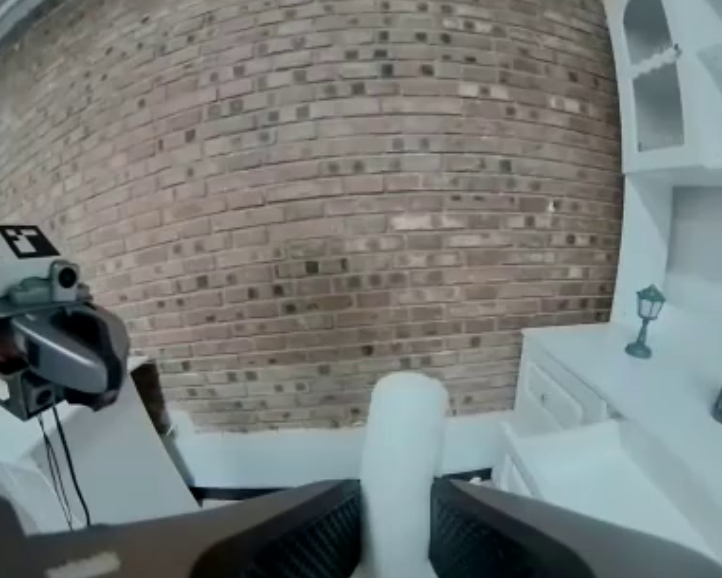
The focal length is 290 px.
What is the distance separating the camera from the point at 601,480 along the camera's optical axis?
0.339 meters

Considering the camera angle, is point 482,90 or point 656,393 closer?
point 656,393

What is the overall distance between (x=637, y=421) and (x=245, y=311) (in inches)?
43.14

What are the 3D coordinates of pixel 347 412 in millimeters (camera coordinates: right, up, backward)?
(-59, -465, -1019)

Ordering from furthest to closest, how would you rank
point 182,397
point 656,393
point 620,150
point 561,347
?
1. point 182,397
2. point 620,150
3. point 561,347
4. point 656,393

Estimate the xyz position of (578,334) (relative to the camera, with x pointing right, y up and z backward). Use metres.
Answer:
(0.666, -0.116, -0.718)

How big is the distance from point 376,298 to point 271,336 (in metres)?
0.382

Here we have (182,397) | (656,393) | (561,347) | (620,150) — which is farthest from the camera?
(182,397)

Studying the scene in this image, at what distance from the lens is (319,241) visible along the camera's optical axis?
2.961 ft

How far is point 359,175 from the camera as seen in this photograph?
860mm

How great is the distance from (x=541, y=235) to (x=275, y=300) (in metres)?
0.918

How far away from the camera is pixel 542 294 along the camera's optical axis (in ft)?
2.971

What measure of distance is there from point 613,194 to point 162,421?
2047 millimetres

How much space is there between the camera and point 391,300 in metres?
0.931

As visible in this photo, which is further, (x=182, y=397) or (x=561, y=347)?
(x=182, y=397)

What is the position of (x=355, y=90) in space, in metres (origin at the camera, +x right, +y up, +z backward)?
(-0.030, 0.601, -0.809)

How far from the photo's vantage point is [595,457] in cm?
39.1

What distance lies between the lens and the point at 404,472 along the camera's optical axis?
3.54 inches

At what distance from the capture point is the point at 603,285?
0.882m

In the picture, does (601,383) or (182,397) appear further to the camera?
(182,397)

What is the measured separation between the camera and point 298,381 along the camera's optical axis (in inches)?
39.39

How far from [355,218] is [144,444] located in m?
1.107

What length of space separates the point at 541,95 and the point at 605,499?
1.136m
